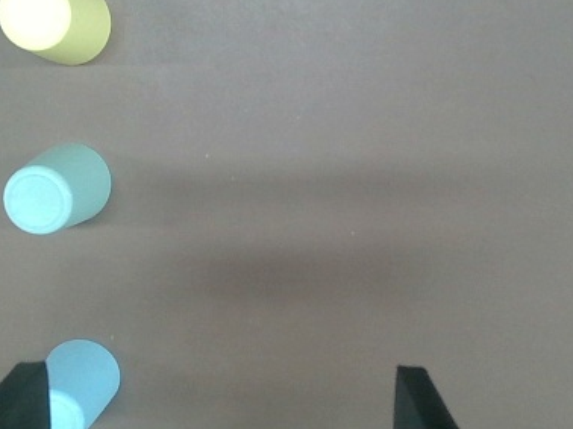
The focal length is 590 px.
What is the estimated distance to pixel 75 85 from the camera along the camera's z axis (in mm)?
522

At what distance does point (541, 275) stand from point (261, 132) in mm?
302

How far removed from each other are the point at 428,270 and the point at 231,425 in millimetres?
251

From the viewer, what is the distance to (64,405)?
0.49 meters

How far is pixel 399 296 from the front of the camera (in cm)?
57.8

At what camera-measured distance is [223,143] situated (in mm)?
538

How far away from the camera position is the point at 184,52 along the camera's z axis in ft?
1.70

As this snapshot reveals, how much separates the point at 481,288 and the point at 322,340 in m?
0.16

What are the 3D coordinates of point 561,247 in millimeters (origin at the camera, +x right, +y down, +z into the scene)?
(262, 31, 570)

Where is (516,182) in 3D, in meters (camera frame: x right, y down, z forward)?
(0.215, -0.031, 0.554)

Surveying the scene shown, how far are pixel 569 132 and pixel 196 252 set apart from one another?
365mm

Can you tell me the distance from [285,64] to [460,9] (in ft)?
0.54

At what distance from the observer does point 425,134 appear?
0.54 metres

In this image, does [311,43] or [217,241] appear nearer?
[311,43]

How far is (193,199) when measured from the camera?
1.805 ft

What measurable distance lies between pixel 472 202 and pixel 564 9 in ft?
0.63

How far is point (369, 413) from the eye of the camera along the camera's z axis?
60.7 centimetres

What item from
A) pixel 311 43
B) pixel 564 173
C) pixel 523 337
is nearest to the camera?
pixel 311 43

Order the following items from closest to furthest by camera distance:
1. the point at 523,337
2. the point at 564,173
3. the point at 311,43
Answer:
the point at 311,43, the point at 564,173, the point at 523,337

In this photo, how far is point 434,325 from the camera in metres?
0.59

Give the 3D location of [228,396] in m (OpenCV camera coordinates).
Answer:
(-0.059, 0.180, 0.599)

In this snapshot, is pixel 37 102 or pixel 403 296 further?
pixel 403 296

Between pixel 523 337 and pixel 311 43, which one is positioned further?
pixel 523 337
